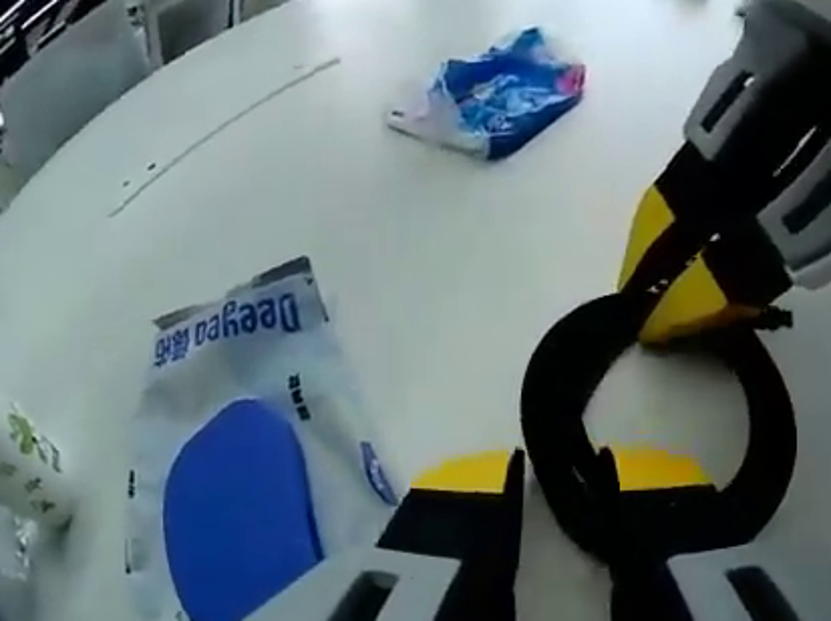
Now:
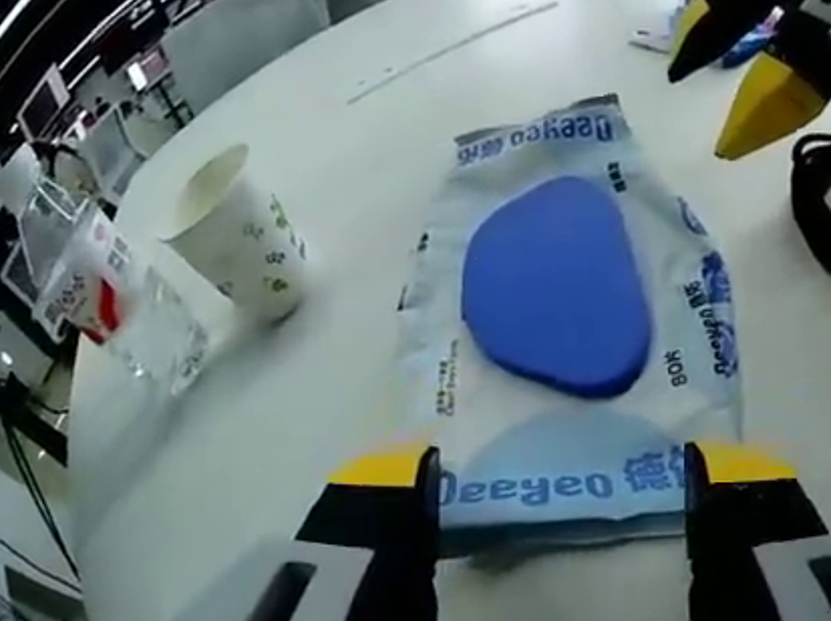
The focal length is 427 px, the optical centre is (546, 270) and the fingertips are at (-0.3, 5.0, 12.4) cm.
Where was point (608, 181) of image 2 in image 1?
[291, 405]
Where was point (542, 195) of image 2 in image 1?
[224, 427]
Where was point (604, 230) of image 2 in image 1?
[286, 483]
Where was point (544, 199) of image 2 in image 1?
[226, 433]
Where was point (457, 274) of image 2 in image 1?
[161, 534]
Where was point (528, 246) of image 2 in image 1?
[218, 504]
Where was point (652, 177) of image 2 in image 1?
[336, 404]
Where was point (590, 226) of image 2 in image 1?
[272, 476]
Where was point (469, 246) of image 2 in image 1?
[165, 498]
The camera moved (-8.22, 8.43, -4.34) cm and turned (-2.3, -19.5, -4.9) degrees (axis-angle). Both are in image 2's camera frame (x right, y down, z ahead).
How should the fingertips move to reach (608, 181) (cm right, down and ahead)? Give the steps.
In image 1: (291, 405)
Lens distortion: too large to triangulate
Depth by eye: about 20.8 cm
Right of the camera = (x - centre x) * depth / focal length = (608 - 546) * 20.8 / 427 = 3.0 cm
Down from the camera = (y - centre y) * depth / focal length = (181 - 270) * 20.8 / 427 = -4.3 cm
From the fingertips = (right, down, depth) - fingertips = (3.0, -4.3, 20.8) - (-0.3, 5.0, 12.4) = (3.3, -9.3, 8.4) cm
Between the fingers? no
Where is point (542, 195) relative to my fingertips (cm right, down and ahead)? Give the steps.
In image 1: (224, 427)
Lens distortion: too large to triangulate
Depth by eye: about 20.5 cm
Right of the camera = (x - centre x) * depth / focal length = (542 - 546) * 20.5 / 427 = -0.2 cm
Down from the camera = (y - centre y) * depth / focal length = (195 - 270) * 20.5 / 427 = -3.6 cm
From the fingertips = (right, down, depth) - fingertips = (-0.2, -3.6, 20.5) - (-0.3, 5.0, 12.4) = (0.1, -8.6, 8.1) cm
Between the fingers? no
